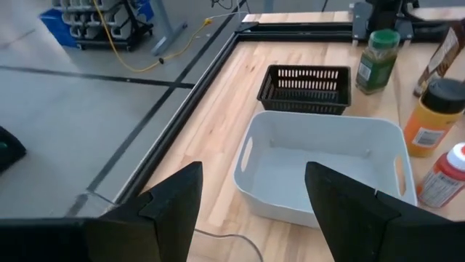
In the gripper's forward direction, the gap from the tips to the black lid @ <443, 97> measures 7 inches.
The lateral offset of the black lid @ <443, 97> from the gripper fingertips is 9 inches to the right.
